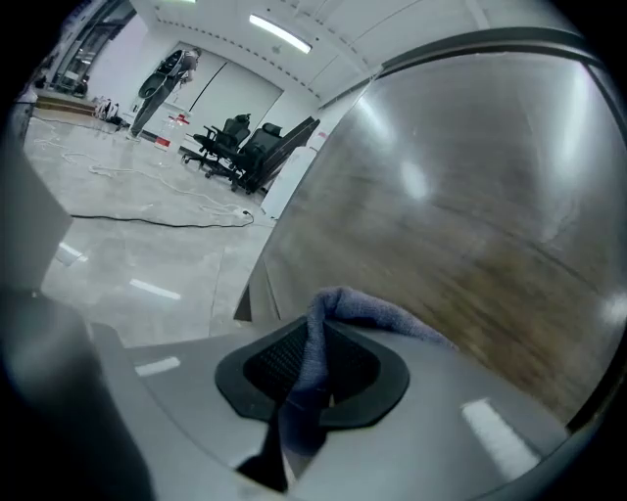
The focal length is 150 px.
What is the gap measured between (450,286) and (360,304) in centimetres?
5.6

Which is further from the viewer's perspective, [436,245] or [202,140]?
[202,140]

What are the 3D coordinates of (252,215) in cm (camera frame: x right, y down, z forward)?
(-56.1, -27.9, 118.1)

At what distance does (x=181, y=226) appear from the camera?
0.491 m

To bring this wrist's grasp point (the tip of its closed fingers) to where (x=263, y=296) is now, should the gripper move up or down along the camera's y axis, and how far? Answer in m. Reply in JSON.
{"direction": "down", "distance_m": 0.027}

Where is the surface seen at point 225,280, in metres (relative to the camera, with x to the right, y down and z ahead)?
(-0.301, 0.105, 0.429)

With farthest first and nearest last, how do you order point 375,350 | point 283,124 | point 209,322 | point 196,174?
1. point 283,124
2. point 196,174
3. point 209,322
4. point 375,350

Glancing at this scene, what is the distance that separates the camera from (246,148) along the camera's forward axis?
1.710m

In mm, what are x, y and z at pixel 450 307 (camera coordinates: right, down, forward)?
(66, 30, 55)

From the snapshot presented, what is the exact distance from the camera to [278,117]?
2643mm

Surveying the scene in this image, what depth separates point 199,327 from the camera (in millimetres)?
254

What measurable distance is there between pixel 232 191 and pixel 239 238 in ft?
3.985

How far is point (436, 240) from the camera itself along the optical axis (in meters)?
0.071

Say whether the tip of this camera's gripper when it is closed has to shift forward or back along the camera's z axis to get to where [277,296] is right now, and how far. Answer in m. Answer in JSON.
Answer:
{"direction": "forward", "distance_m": 0.082}

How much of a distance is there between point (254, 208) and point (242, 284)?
1185 millimetres

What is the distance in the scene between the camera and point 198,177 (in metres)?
1.238

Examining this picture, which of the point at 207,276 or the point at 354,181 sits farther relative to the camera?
the point at 207,276

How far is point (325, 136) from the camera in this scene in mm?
1332

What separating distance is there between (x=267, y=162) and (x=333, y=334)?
2.587m

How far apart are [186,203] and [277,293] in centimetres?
91.4

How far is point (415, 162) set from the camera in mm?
93

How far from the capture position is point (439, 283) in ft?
0.208

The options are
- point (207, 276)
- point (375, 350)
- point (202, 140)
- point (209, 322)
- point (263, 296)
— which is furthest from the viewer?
point (202, 140)

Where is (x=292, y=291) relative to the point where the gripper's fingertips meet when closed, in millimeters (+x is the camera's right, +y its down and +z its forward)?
(-23, -3, 59)

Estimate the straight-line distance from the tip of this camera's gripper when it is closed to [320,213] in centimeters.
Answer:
11.5

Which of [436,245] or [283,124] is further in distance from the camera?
[283,124]

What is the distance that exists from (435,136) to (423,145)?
0.013 meters
